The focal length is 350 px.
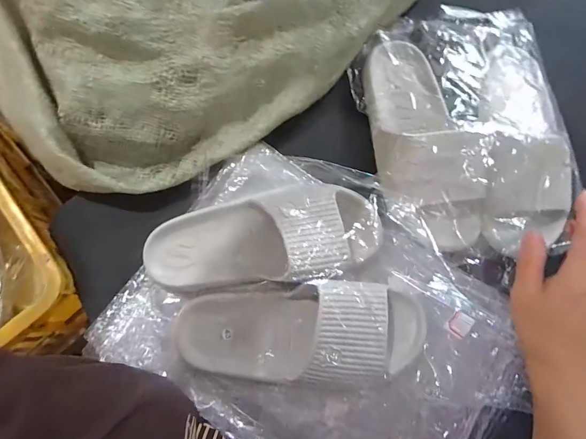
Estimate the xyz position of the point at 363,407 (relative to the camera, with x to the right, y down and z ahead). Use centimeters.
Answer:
(7.7, 20.5, 38.6)

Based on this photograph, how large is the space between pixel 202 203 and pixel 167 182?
0.158 feet

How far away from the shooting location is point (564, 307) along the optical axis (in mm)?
266

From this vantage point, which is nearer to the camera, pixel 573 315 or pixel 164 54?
pixel 573 315

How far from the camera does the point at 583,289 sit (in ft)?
0.88

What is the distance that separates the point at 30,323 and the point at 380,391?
395 mm

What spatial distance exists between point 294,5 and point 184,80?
0.15m

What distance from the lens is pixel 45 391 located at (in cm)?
19.0

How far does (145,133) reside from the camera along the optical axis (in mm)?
416

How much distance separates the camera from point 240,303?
396 mm

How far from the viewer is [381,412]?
38.5cm

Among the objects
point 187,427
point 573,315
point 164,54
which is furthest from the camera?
point 164,54

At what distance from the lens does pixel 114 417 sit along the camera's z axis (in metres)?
0.22

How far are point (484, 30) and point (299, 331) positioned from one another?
0.48m

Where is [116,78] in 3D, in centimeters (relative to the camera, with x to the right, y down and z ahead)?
(-19.5, -15.6, 39.1)

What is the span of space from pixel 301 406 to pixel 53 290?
308mm

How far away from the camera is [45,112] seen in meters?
0.40

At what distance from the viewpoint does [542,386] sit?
270mm

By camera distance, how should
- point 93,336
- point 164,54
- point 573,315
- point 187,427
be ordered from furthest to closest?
1. point 164,54
2. point 93,336
3. point 187,427
4. point 573,315

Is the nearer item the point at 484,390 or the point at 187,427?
the point at 187,427

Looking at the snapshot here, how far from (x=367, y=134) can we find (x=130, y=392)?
0.38 m

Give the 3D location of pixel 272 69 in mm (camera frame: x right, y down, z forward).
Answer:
(-24, -178, 419)
